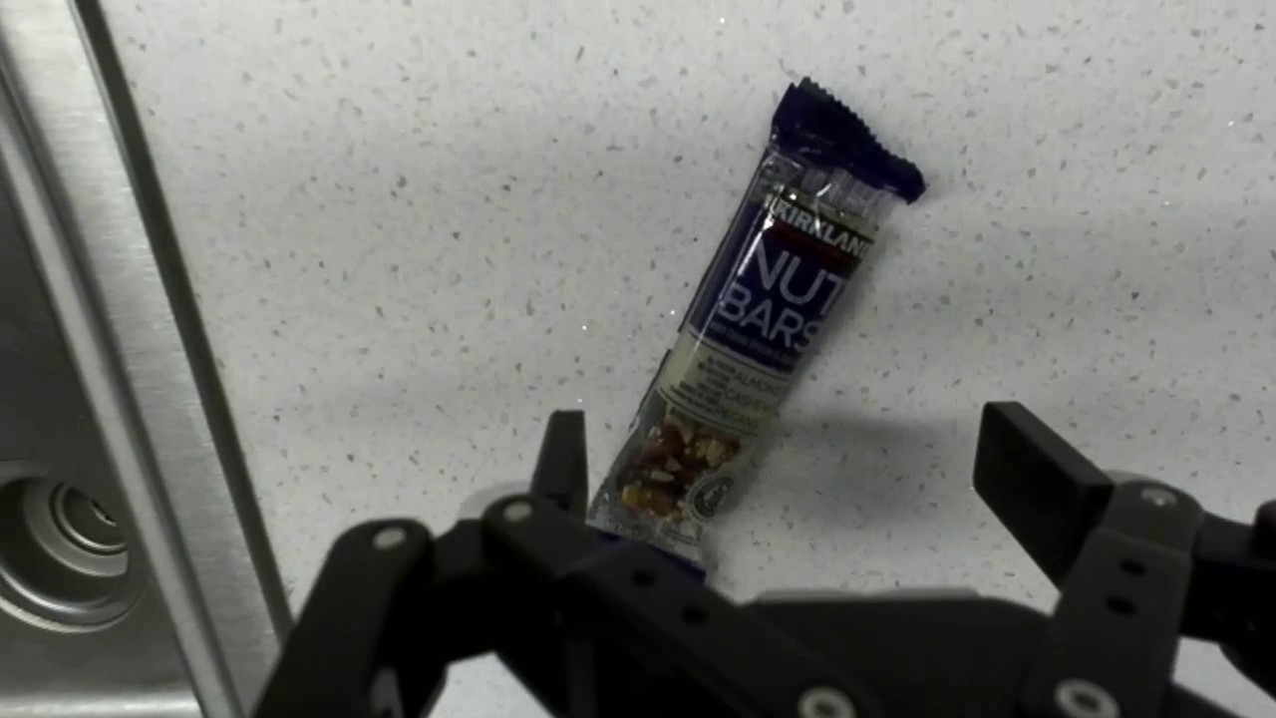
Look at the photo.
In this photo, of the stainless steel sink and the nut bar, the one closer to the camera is the nut bar.
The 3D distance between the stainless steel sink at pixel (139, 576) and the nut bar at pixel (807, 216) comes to 460 mm.
